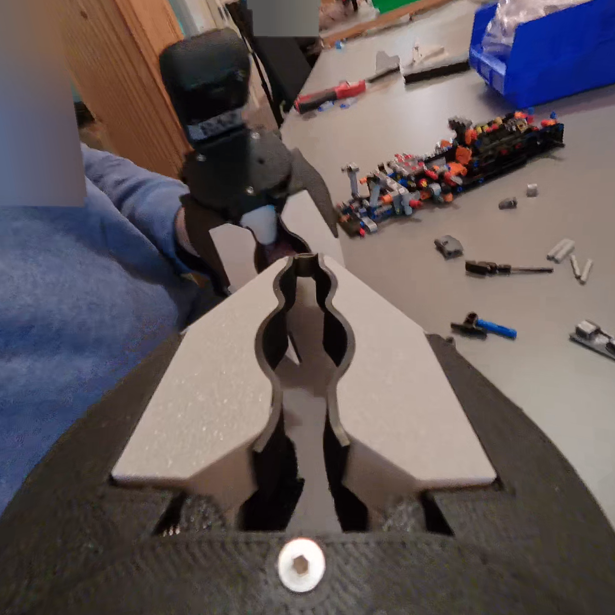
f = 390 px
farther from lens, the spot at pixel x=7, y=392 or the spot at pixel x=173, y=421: spot at pixel x=7, y=392
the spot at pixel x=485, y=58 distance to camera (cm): 56
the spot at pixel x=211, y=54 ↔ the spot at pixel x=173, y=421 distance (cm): 18
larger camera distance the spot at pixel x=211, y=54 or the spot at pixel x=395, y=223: spot at pixel x=395, y=223
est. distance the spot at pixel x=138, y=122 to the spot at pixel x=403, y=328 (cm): 80
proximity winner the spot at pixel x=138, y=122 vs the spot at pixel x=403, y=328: spot at pixel x=403, y=328
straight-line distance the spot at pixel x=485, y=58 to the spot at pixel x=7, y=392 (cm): 68
